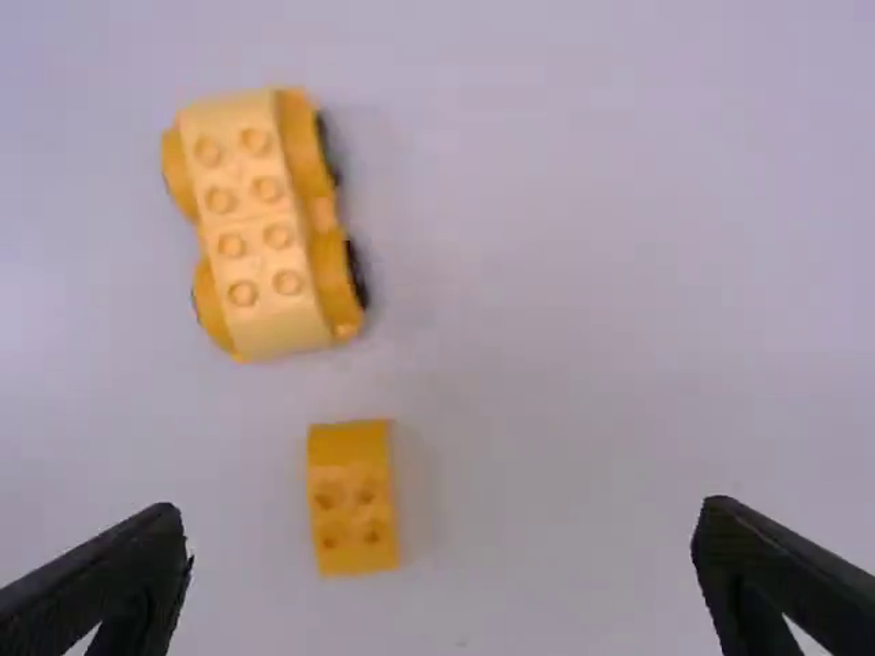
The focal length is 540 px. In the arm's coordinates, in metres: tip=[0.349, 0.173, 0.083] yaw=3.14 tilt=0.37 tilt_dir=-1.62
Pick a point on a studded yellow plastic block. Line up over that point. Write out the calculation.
Studded yellow plastic block: pixel (347, 454)
Spot straight below the gripper: (438, 395)
Gap right in the image ~ -0.034 m
Gap up in the image ~ -0.017 m
Image right, in the arm's axes = (cos(yaw), sin(yaw)) = (cos(3.14), sin(3.14)) = (-1.000, 0.002)
Image up, in the arm's axes = (-sin(yaw), cos(yaw)) = (-0.002, -1.000)
Move = gap right * image right + gap up * image up = -0.034 * (-1.000, 0.002) + (-0.017) * (-0.002, -1.000) = (0.034, 0.017) m
Goal = tip + move = (0.349, 0.173) + (0.034, 0.017) = (0.383, 0.190) m
Distance to move = sqrt(0.034**2 + 0.017**2) = 0.038 m
Lined up to begin with (within 0.02 m)? 0.038 >= 0.02, so no
